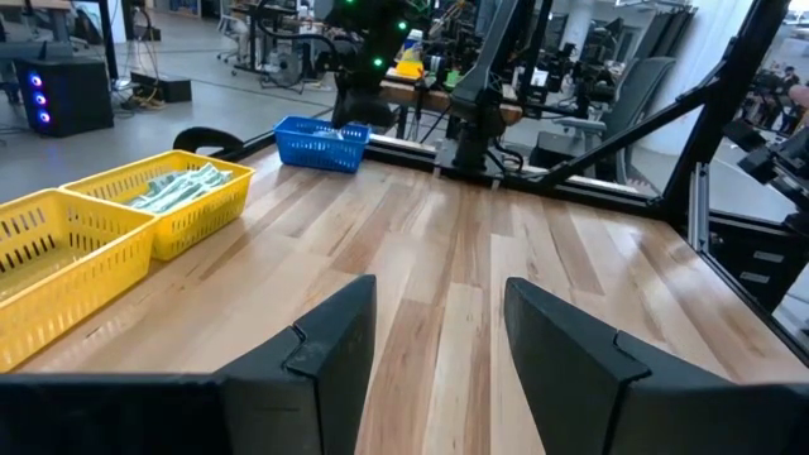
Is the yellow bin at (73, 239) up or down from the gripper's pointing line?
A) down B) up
A
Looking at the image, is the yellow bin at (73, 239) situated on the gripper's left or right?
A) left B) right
A
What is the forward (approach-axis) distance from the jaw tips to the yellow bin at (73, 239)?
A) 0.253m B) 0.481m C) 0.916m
A
